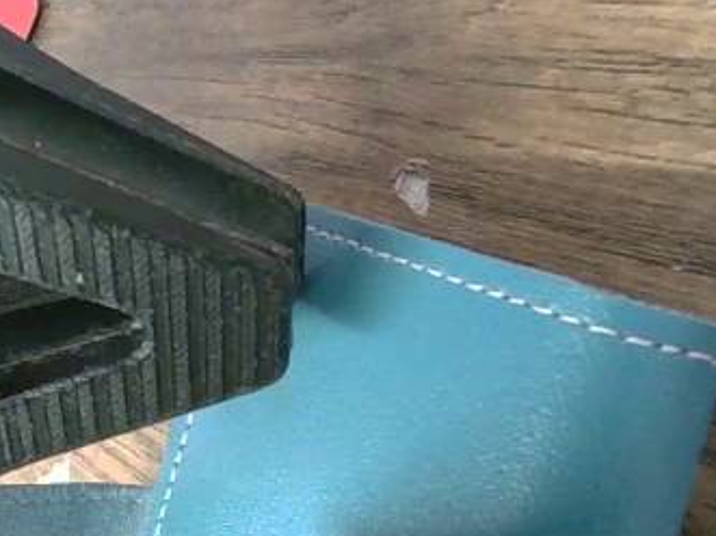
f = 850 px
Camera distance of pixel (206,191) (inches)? Close to 3.8 inches.
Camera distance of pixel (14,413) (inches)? Close to 3.5 inches.
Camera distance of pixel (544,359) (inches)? Close to 3.2 inches.
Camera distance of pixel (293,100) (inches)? Close to 5.3 inches.
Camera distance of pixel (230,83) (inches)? Close to 5.8 inches.
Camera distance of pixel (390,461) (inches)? Close to 3.6 inches.
